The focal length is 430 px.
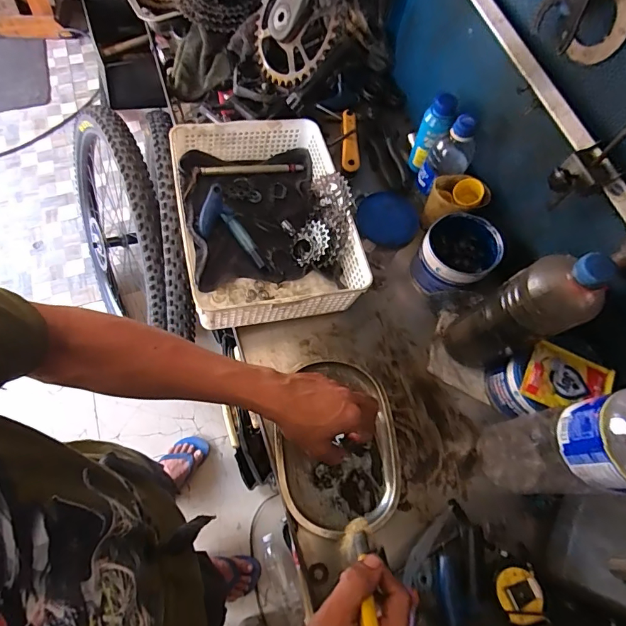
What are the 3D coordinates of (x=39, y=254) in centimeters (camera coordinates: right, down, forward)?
(-105.3, -22.7, 150.6)

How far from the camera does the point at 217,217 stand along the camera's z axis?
65.9cm

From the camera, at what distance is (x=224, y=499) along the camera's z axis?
129.0 centimetres

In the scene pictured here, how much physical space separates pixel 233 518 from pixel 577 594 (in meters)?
0.963

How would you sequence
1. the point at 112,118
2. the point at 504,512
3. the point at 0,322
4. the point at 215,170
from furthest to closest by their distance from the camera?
the point at 112,118 → the point at 215,170 → the point at 504,512 → the point at 0,322

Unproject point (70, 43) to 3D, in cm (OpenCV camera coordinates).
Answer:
(-116.5, -129.2, 187.4)

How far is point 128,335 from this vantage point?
0.395 metres

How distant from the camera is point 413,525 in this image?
56.6cm

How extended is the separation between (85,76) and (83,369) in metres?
2.080

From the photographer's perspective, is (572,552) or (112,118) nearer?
(572,552)

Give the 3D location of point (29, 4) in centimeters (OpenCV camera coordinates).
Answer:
(-134.7, -146.6, 182.7)

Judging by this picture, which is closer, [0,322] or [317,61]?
[0,322]

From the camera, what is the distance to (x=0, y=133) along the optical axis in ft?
5.437

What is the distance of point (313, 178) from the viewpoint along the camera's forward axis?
727 mm

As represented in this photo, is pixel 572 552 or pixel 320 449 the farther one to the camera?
pixel 572 552

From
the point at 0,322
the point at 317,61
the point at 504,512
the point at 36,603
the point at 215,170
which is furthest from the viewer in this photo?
the point at 215,170

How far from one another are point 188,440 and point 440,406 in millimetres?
946

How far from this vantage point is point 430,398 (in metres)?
0.633

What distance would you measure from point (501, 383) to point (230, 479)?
0.968 meters

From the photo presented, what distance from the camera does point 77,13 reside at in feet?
6.068

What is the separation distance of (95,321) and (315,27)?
1.406 ft

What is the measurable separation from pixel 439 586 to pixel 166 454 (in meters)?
0.976

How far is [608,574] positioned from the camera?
1.655ft
